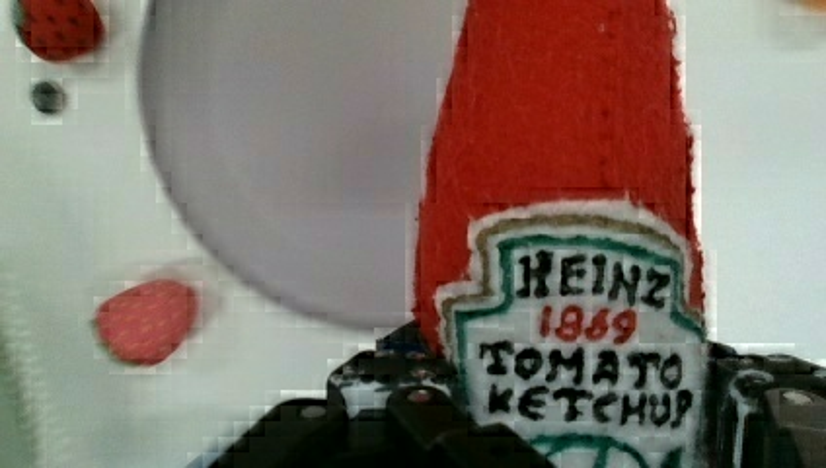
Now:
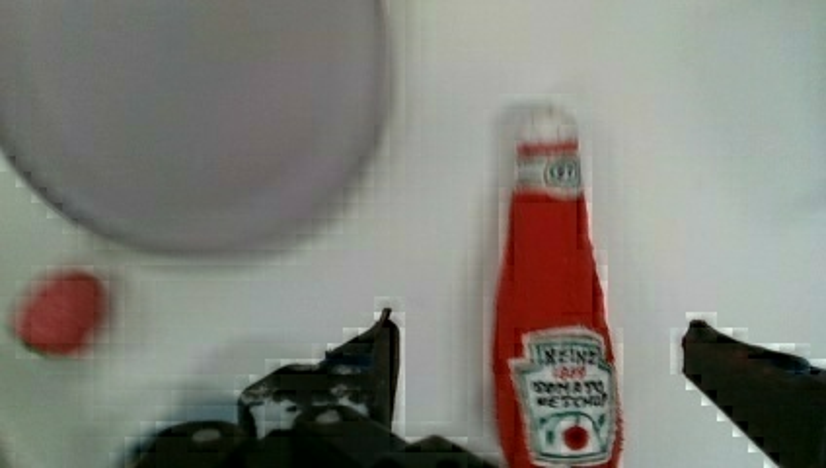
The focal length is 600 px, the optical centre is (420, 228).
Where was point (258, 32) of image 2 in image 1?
out of view
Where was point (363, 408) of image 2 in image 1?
on the gripper
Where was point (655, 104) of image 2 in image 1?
out of view
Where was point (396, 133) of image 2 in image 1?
out of view
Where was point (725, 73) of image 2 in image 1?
out of view
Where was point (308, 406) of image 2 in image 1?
on the gripper
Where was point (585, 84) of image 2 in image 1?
out of view
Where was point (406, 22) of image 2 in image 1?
out of view
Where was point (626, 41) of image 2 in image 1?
out of view
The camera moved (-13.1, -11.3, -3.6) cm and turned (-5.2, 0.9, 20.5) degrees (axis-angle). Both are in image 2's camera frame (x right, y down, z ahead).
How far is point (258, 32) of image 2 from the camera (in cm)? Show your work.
In image 1: out of view, so can't triangulate
Depth ~ 33.1 cm
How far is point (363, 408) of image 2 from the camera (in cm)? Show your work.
In image 1: it moves with the camera, so can't triangulate
Depth ~ 10.9 cm
